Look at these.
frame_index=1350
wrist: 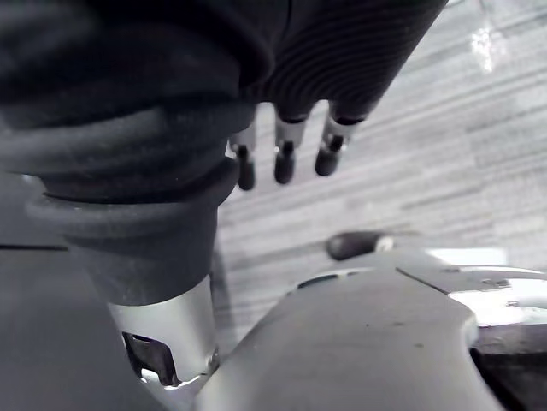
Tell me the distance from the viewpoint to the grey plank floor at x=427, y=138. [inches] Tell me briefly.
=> Estimated at 18.9 inches.
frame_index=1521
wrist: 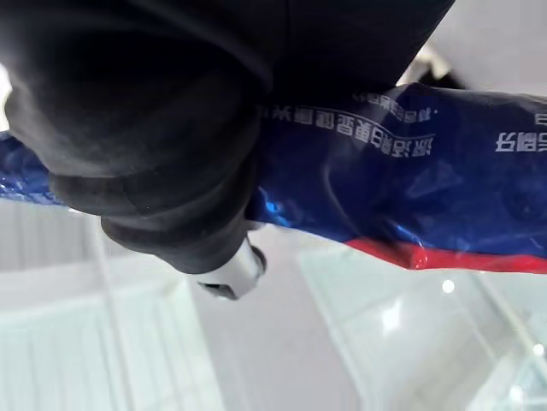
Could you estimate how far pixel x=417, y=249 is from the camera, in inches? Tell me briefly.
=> About 3.4 inches from the camera.
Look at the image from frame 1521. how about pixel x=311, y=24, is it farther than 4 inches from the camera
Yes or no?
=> No
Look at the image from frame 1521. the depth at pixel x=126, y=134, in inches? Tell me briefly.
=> Looks like 2.2 inches.
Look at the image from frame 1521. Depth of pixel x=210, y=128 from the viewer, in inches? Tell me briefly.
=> The depth is 2.5 inches.
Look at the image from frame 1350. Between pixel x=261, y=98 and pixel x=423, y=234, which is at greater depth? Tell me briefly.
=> Probably pixel x=423, y=234.
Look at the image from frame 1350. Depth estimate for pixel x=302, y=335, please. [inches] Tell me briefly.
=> Estimated at 4.6 inches.
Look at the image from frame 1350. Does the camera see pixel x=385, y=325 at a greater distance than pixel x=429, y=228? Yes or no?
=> No
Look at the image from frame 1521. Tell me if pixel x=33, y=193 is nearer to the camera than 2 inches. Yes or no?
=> No
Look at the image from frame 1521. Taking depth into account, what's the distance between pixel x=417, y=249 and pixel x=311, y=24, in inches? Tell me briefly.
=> They're about 2.9 inches apart.
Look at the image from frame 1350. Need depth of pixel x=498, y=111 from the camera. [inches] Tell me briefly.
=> The camera is 17.5 inches from pixel x=498, y=111.
